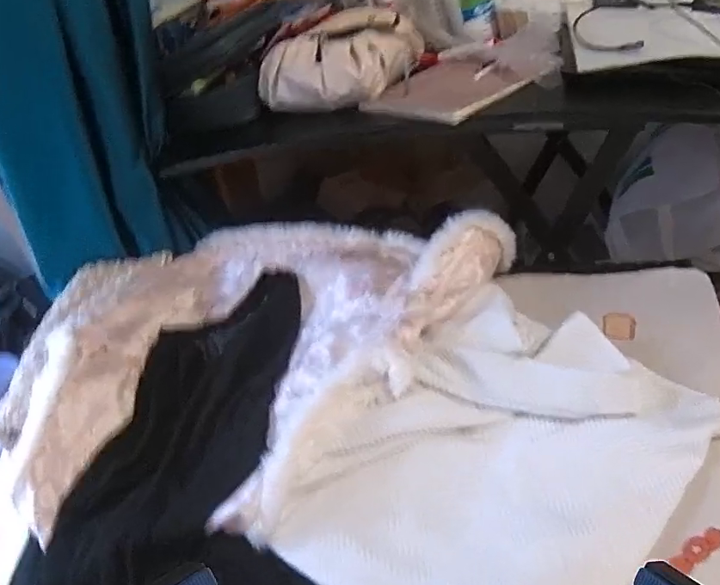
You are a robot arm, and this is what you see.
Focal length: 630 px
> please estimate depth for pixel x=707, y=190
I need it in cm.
I'd say 94.5 cm.
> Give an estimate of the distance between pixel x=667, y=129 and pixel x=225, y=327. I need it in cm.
The distance is about 82.2 cm.
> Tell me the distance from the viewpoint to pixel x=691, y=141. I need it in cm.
Pixel x=691, y=141 sits about 100.2 cm away.
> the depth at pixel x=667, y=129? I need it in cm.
Estimated at 104.7 cm.
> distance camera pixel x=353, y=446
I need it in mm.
That's 606 mm.
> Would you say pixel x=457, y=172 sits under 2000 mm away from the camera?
yes
